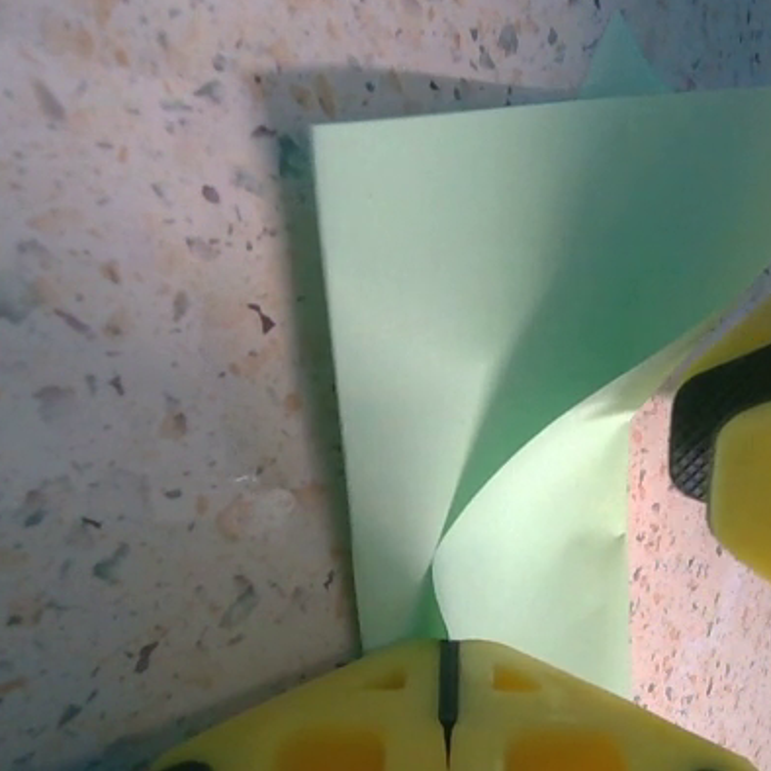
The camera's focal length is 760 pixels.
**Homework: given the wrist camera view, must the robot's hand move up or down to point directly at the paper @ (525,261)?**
Up.

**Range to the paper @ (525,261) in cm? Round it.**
9 centimetres.

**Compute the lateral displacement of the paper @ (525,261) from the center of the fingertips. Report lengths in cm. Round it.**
Right 1 centimetre.

